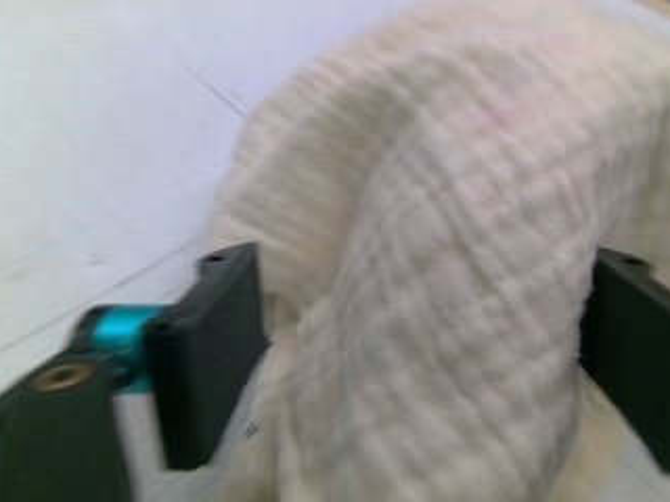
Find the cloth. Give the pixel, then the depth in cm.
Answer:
[474,260], 7.1 cm

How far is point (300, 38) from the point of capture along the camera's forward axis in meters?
0.234

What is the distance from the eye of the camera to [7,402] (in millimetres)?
61

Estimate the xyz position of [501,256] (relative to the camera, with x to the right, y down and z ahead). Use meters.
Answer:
(0.027, 0.001, 0.070)

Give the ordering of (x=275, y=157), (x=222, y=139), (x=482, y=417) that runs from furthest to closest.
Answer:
(x=222, y=139), (x=275, y=157), (x=482, y=417)

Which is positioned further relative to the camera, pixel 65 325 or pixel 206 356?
pixel 65 325

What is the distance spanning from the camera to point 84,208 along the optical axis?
0.155m

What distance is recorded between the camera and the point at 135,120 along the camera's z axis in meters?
0.183

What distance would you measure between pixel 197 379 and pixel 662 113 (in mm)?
97

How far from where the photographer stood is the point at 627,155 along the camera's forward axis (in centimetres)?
8.2

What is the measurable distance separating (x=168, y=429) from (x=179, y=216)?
9.9 centimetres

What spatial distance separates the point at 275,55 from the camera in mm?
222

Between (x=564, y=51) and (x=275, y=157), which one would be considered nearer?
(x=564, y=51)

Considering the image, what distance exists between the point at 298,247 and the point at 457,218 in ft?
0.177

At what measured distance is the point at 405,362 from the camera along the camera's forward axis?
2.85 inches

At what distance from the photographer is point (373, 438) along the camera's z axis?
2.86 inches

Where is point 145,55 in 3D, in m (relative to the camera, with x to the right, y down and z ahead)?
(-0.084, -0.087, 0.209)

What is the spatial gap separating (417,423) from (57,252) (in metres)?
0.124
